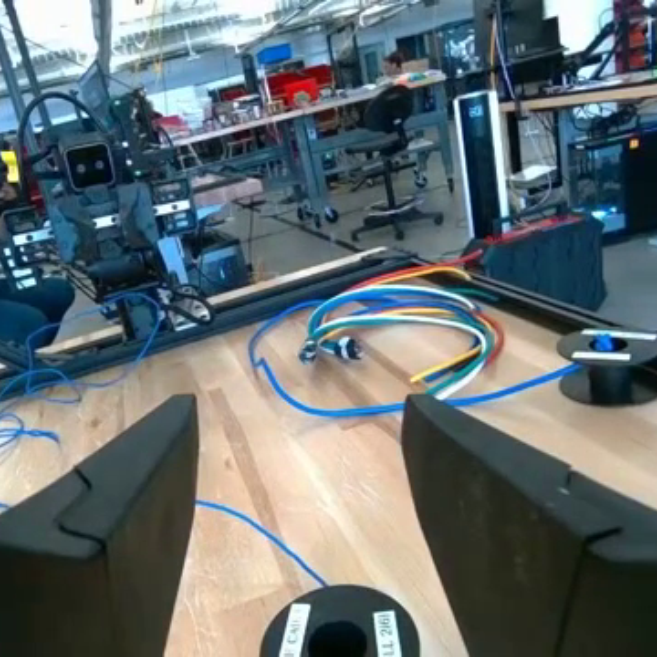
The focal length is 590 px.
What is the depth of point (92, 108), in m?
0.625
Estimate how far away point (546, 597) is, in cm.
6.4
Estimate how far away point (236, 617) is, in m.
0.285
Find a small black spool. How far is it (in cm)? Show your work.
Location: (356, 626)
Opposite edges: (272, 621), (411, 621)
Apparent size = 411 - 272 = 139 px
Physical size ≈ 6.2 cm
Distance = focal length * physical size / apparent size = 590 * 6.2 / 139 = 26.3 cm
